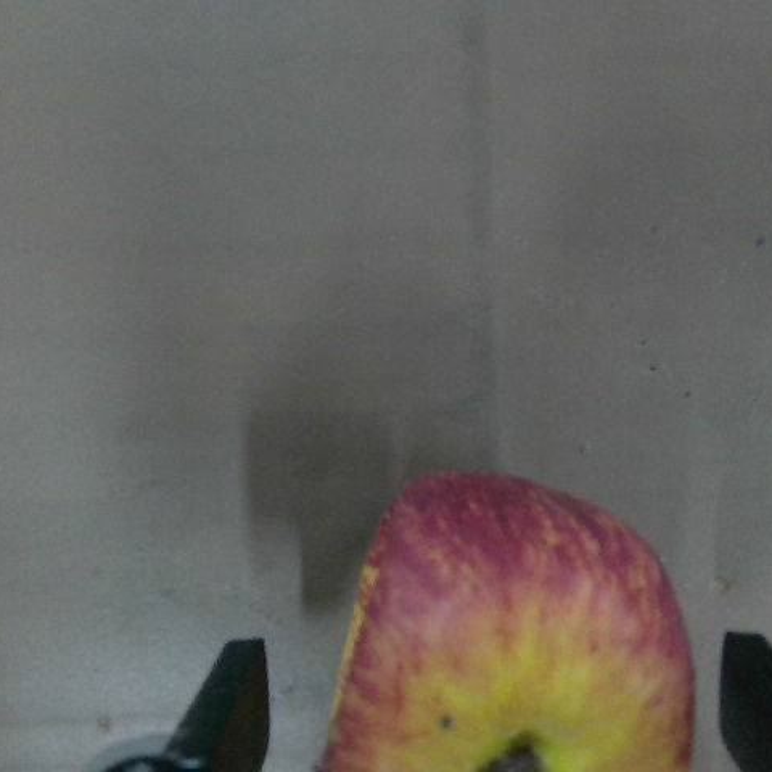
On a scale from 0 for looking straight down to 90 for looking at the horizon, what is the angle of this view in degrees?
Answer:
2
